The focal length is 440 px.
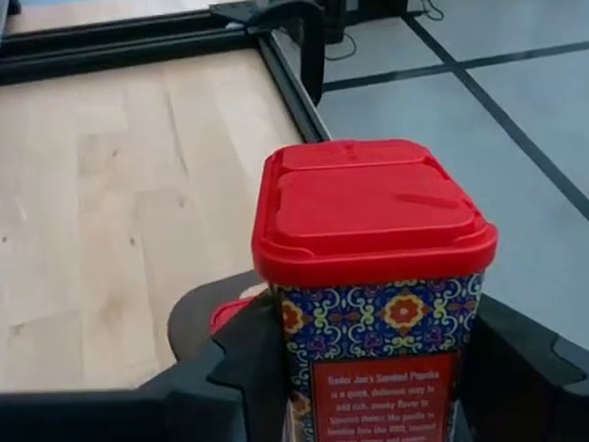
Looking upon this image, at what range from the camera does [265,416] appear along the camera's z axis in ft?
0.248

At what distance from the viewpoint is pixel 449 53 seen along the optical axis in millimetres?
2131

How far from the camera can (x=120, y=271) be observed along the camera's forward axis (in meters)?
0.344

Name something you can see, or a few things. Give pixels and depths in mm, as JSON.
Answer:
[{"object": "red-topped box", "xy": [373, 287], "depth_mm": 79}]

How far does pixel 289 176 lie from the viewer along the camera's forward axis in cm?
10.2

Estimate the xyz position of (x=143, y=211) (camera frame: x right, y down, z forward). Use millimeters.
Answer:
(-126, -8, 381)

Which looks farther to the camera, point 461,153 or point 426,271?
point 461,153

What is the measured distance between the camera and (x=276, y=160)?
113mm

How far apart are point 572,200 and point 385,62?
1.063 metres

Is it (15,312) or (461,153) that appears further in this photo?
(461,153)

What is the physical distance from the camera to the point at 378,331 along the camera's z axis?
0.082 metres

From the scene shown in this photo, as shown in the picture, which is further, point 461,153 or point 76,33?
point 461,153

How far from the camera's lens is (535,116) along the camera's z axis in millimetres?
1801

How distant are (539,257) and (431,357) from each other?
4.810 feet

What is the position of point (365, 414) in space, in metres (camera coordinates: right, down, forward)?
(0.015, 0.041, 0.091)

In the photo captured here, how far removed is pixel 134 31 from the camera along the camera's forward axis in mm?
543

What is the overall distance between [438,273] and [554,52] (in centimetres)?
260.4

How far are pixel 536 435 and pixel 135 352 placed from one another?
28.5 centimetres
